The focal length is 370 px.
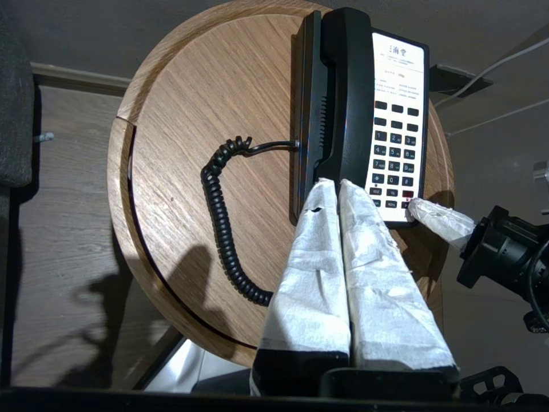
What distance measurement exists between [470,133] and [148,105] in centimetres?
102.7

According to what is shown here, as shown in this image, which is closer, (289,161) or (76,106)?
(289,161)

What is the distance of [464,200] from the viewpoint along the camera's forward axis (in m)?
1.098

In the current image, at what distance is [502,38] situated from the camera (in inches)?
27.13

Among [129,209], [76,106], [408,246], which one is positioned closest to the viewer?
[129,209]

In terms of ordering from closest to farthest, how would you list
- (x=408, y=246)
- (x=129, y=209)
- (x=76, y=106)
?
(x=129, y=209)
(x=408, y=246)
(x=76, y=106)

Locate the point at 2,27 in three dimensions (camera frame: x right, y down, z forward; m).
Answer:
(-0.424, -0.281, 0.632)

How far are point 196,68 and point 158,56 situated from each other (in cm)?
3.7

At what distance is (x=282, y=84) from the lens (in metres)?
0.422

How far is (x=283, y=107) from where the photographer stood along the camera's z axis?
419 mm

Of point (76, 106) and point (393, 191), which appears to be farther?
point (76, 106)

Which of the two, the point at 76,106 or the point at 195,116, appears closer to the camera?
the point at 195,116

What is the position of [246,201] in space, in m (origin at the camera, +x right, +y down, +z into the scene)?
(-0.027, -0.005, 0.395)

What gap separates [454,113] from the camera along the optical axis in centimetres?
104.0

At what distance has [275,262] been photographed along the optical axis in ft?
1.313

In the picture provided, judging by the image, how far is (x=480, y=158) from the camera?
106.2cm

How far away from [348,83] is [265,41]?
0.421ft

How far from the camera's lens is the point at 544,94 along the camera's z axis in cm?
87.7

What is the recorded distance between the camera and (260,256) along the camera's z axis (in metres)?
0.394

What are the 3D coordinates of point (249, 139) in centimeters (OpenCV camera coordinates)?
(-2.3, -6.7, 39.0)

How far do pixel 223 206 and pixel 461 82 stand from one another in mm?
764

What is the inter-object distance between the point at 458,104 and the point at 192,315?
0.920 metres

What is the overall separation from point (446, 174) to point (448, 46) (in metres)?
0.384
